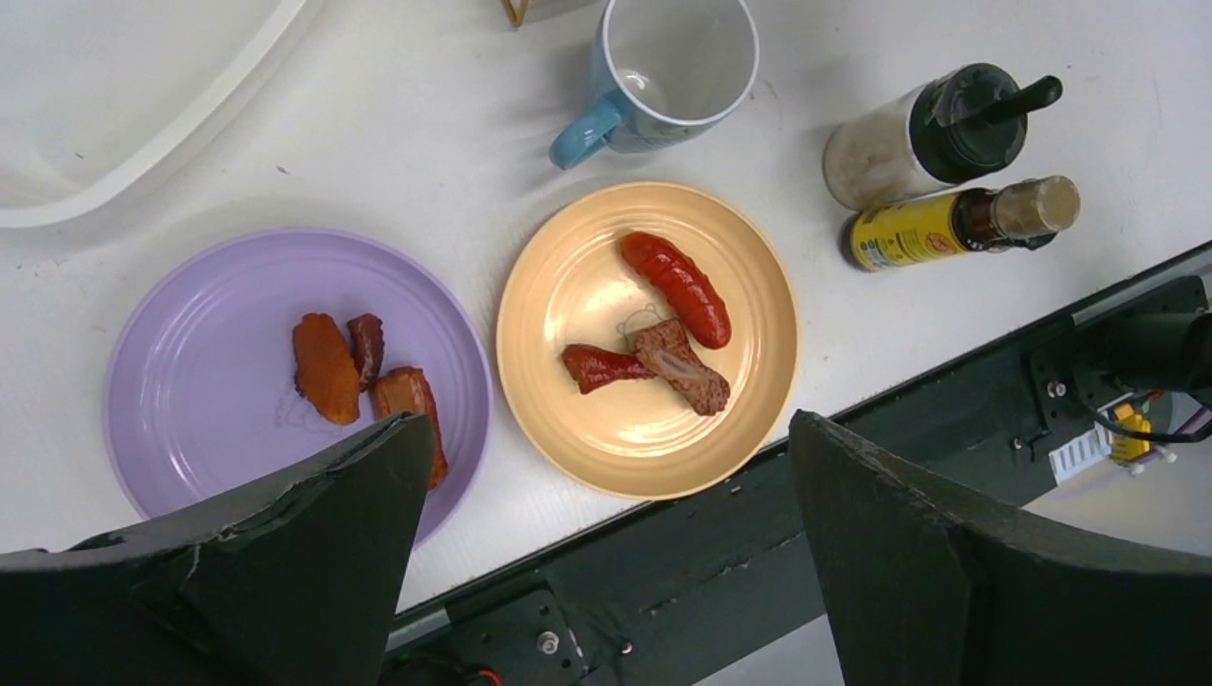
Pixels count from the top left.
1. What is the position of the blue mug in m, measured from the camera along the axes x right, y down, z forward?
[0.035, -0.177, 0.361]
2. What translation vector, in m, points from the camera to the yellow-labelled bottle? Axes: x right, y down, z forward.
[0.200, -0.071, 0.339]
